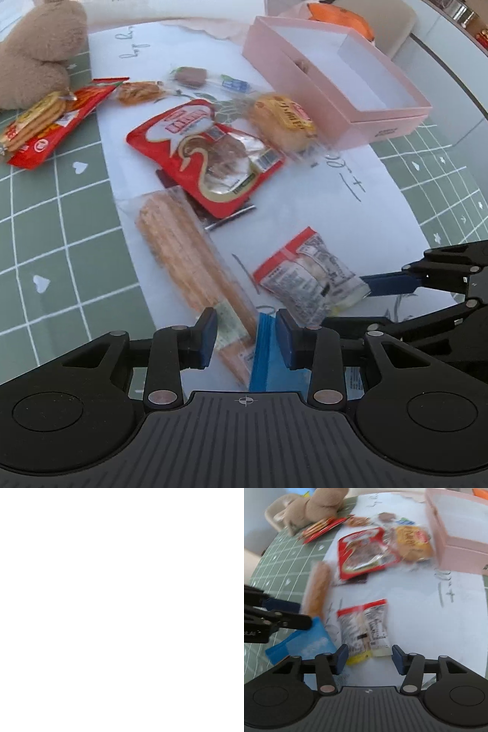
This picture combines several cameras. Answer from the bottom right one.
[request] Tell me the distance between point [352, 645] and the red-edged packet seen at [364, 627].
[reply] 3.0cm
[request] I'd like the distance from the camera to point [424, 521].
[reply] 24.5cm
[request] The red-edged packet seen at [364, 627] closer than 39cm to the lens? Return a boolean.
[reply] true
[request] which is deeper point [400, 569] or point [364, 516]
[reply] point [364, 516]
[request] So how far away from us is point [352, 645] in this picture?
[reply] 18.4cm
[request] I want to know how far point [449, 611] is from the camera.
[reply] 16.7cm
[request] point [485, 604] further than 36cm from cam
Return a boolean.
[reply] false
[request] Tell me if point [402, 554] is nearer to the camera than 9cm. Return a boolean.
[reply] false
